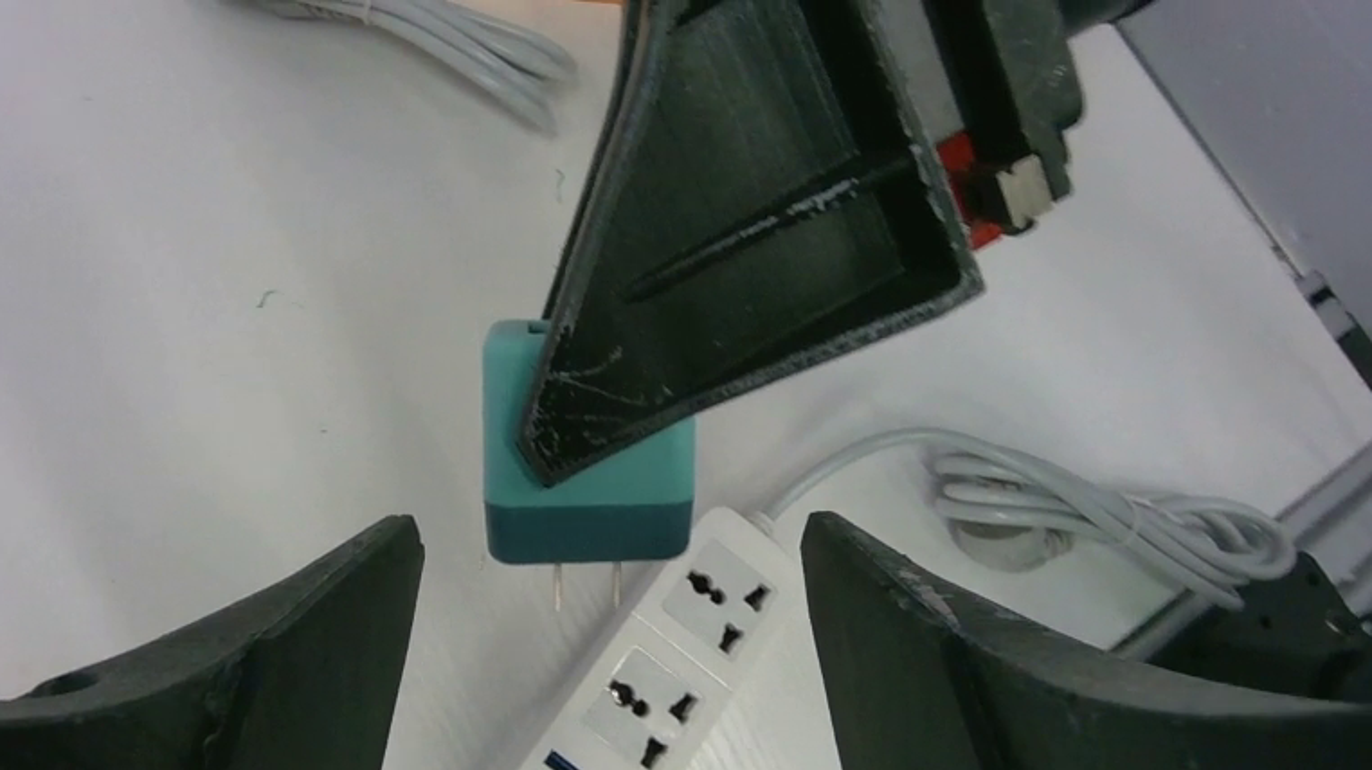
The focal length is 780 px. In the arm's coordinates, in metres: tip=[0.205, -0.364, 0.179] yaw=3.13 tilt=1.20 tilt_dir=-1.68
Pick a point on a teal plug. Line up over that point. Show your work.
Teal plug: pixel (616, 513)
Spot straight below the gripper: (609, 532)
Offset right in the picture ≈ 0.001 m
Offset up in the picture ≈ 0.003 m
Picture right, in the arm's axes = (cos(yaw), sin(yaw)) = (cos(3.13), sin(3.13)) = (-1.000, 0.012)
Picture up, in the arm's axes = (-sin(yaw), cos(yaw)) = (-0.012, -1.000)
Move = offset right × picture right + offset up × picture up = 0.001 × (-1.000, 0.012) + 0.003 × (-0.012, -1.000) = (-0.001, -0.003) m
Target = tip + move = (0.205, -0.364) + (-0.001, -0.003) = (0.204, -0.367) m
Distance to move = √((-0.001)² + (-0.003)²) = 0.003 m
Already lined up (within 0.02 m)? 0.003 < 0.02, so yes
